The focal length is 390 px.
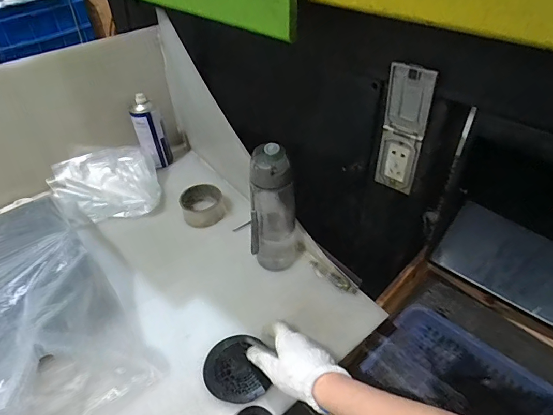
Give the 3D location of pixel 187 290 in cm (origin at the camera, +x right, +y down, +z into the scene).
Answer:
(-16.1, 14.9, 69.7)

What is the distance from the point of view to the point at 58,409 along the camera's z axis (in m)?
0.533

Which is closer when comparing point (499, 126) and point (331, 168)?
point (499, 126)

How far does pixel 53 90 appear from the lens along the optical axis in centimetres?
80.2

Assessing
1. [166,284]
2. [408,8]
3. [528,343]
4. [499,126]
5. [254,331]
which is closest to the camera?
[408,8]

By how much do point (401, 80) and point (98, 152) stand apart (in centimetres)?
64.9

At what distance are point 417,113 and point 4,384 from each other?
0.667 metres

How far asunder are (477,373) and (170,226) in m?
0.693

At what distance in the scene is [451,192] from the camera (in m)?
0.740

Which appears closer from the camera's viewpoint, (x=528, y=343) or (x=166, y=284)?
(x=166, y=284)

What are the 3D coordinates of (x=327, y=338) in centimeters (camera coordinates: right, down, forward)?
(8.2, 20.8, 61.7)

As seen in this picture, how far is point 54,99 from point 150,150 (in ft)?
0.706

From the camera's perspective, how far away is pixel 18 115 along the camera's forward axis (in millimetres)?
785

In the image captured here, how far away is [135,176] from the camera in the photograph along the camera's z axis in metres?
0.854

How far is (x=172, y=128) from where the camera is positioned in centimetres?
99.8

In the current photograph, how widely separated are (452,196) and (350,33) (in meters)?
0.363

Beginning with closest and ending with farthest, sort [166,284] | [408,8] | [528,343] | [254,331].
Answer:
[408,8], [254,331], [166,284], [528,343]

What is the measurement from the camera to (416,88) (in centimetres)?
56.6

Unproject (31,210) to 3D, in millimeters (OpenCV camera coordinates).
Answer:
(-445, 5, 702)

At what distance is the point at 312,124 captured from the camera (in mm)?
770

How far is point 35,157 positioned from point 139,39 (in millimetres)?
340

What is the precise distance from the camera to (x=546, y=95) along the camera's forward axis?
1.498 feet
